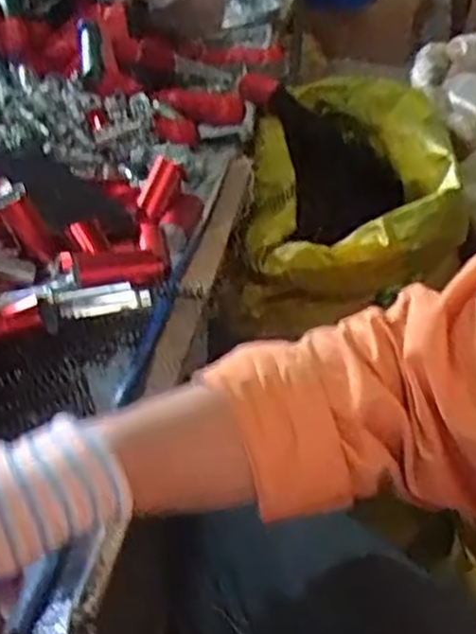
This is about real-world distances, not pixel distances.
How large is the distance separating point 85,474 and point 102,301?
26.9 centimetres

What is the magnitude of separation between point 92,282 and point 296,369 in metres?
0.242

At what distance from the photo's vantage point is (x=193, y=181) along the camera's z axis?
0.763m

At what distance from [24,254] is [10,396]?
18.5cm

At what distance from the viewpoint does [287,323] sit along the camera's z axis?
2.511 feet

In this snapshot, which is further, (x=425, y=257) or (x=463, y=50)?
(x=463, y=50)

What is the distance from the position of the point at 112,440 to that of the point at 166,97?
2.276 ft

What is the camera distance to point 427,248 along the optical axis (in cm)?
71.7

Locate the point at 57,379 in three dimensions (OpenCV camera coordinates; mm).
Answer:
(-122, 42, 488)

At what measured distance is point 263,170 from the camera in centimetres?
86.9

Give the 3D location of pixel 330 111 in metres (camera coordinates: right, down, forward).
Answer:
(0.126, -0.280, 1.038)

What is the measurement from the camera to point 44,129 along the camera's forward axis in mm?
792

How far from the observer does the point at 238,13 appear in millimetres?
1363

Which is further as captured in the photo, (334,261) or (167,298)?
(334,261)

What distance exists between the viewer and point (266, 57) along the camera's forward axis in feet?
3.562

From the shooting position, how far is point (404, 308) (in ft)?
1.277

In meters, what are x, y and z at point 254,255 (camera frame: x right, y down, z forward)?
(0.015, -0.059, 0.723)

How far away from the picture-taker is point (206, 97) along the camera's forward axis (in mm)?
910

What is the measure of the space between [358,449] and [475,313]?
0.084 metres

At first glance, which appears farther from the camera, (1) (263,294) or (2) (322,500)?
(1) (263,294)

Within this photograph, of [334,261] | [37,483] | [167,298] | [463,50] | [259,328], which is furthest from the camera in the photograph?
[463,50]

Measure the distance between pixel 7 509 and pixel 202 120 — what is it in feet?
2.263

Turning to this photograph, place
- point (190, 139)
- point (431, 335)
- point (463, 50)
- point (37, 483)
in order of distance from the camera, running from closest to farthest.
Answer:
point (37, 483) < point (431, 335) < point (190, 139) < point (463, 50)
